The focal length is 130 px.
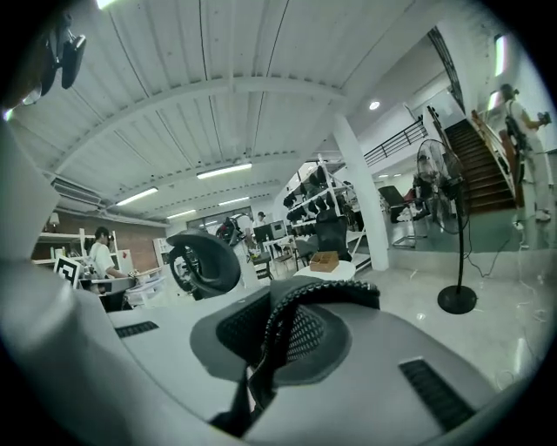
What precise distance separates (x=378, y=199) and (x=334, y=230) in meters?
0.943

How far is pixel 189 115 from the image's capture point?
4.533 feet

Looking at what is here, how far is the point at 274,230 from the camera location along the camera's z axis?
362.1 centimetres

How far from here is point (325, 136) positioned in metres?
2.292

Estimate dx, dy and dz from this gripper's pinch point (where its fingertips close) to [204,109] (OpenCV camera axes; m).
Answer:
(-1.029, -1.644, 1.290)

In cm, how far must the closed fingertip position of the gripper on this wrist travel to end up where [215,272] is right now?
24.9

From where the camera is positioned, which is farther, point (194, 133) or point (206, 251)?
point (194, 133)

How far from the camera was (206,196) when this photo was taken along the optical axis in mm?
4587

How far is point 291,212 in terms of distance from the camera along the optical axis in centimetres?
352.1

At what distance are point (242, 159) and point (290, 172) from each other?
1832 millimetres

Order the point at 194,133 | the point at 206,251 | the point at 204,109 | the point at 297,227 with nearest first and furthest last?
the point at 206,251, the point at 204,109, the point at 194,133, the point at 297,227

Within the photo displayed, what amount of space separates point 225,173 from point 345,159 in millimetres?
3071

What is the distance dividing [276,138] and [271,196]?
3082 mm

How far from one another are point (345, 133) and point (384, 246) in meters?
1.990

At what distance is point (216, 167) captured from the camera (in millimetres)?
2921

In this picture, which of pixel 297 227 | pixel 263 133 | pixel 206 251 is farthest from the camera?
pixel 297 227

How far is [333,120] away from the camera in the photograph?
1950 mm

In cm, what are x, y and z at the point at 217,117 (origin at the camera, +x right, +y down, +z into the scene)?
(-93.8, -160.9, 162.3)

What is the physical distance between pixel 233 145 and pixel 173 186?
2.465 m

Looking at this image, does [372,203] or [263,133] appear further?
[263,133]

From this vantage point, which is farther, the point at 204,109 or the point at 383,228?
the point at 383,228

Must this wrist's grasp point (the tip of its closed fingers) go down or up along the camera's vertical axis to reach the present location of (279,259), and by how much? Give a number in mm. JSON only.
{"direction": "down", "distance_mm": 789}

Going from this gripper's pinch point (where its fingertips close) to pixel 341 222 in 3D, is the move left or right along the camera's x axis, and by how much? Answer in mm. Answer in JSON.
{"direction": "right", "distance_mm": 899}

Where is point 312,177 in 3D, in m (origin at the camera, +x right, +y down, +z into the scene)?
(0.610, -0.753, 2.171)

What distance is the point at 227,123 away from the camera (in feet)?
5.979

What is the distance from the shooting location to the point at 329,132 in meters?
2.173

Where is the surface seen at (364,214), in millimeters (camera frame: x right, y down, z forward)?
(1427, -99, 1938)
